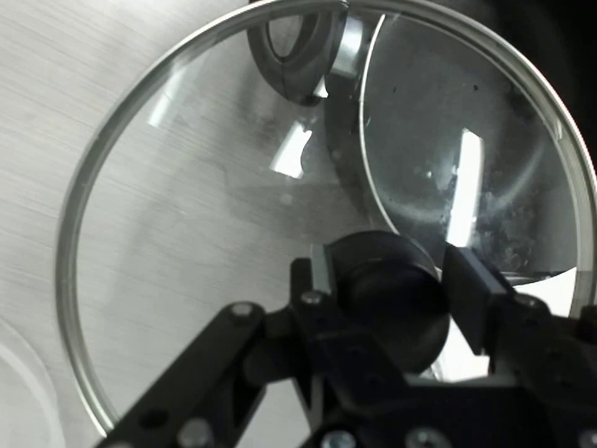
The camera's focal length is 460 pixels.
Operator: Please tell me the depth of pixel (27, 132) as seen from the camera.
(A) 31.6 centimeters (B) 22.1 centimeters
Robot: (A) 31.6 centimeters
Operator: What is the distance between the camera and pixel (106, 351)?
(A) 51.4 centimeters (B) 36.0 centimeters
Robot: (B) 36.0 centimeters
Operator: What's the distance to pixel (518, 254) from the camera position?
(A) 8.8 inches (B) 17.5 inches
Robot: (A) 8.8 inches
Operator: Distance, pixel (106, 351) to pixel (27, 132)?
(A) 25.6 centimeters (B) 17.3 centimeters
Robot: (B) 17.3 centimeters
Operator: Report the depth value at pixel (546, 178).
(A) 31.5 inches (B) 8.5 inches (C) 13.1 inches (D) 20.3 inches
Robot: (B) 8.5 inches
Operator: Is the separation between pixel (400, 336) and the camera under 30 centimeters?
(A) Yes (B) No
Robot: (A) Yes
